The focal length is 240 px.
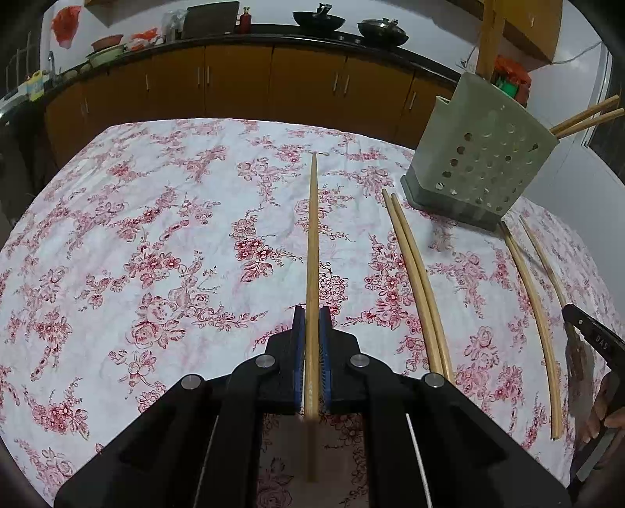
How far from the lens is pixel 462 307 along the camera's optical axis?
149 mm

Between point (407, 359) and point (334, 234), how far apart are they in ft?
0.325

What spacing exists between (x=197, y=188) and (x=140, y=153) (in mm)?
123

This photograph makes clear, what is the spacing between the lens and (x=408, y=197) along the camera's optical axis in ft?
0.729

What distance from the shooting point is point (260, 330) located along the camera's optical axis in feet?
0.393

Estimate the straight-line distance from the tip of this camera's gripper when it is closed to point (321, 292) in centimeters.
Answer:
1.7

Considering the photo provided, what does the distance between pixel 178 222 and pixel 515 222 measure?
41.3cm

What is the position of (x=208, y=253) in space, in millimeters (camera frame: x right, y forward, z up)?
(-66, 144, 0)

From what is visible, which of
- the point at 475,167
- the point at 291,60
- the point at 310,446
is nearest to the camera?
the point at 310,446

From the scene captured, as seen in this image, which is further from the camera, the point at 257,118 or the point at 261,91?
the point at 257,118

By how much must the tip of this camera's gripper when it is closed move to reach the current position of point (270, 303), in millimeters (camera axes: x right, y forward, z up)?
(-23, 0, 7)

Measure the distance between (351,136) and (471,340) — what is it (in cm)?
27.9

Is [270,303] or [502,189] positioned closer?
[270,303]

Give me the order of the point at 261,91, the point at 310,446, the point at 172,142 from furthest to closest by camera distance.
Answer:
the point at 261,91, the point at 172,142, the point at 310,446

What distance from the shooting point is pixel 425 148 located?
194 millimetres

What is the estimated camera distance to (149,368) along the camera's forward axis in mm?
92

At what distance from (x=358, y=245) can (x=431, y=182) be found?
99mm

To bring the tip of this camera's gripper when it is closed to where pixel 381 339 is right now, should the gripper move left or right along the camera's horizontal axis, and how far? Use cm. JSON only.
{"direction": "right", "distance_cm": 4.0}

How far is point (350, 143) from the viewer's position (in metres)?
0.280

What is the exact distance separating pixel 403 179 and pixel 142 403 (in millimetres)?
288

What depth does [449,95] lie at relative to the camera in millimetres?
979

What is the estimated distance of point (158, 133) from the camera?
0.798 feet

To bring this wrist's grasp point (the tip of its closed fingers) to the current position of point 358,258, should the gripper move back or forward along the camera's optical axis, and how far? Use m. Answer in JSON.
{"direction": "forward", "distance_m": 0.032}

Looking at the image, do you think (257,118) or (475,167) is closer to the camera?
(475,167)

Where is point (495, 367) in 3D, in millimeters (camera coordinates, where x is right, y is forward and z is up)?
(131, 120, -81)

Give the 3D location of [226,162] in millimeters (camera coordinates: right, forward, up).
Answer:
(-82, 211, 88)

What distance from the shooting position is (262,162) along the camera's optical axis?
0.218m
